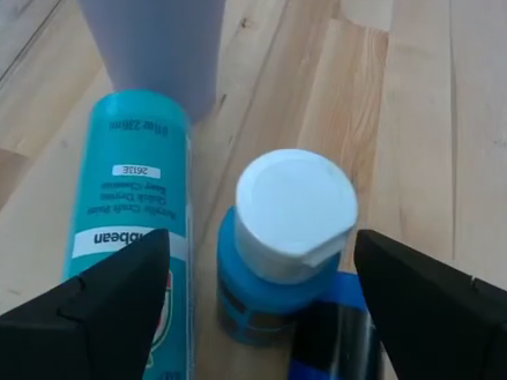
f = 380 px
displacement to the white cap at (297, 200), fingertip origin, gripper axes
Use centimetres.
0.3 centimeters right; 2.3 centimeters up; 2.2 centimeters back
displacement to the teal tube at (133, 183), fingertip origin, gripper axes
Use centimetres.
4.9 centimeters left; 0.5 centimeters up; 3.4 centimeters forward
